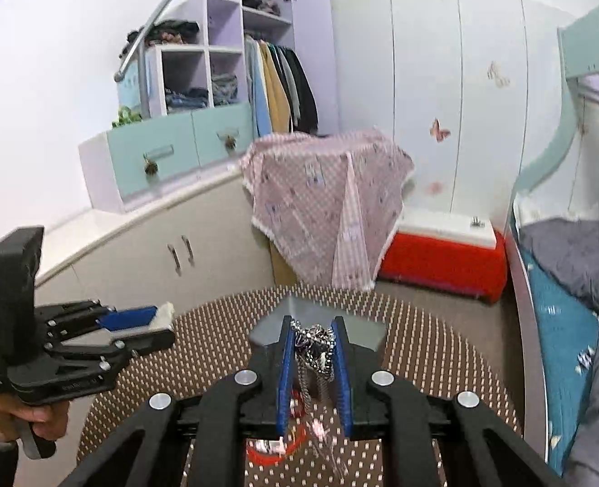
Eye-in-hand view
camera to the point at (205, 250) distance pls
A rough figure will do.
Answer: roughly 1.04 meters
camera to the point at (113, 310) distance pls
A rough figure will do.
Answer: roughly 0.21 meters
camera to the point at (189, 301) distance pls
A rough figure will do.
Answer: roughly 1.00 meters
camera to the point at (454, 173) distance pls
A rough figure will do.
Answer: roughly 1.41 meters
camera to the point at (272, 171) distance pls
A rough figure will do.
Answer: roughly 1.15 meters
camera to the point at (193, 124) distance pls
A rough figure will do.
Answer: roughly 0.97 meters
